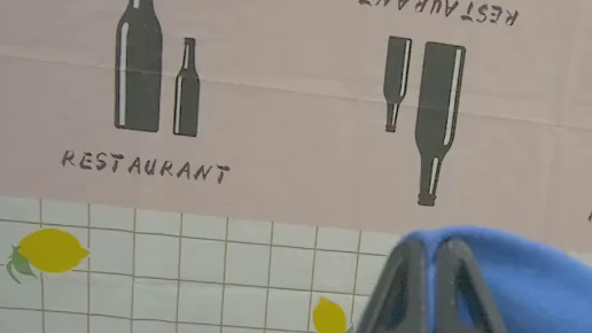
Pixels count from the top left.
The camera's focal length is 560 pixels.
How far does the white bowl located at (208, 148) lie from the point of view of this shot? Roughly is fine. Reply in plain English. This photo doesn't show any white bowl.
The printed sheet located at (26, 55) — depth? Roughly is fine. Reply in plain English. Along the camera's viewing axis, the printed sheet located at (26, 55) is 65 centimeters out.
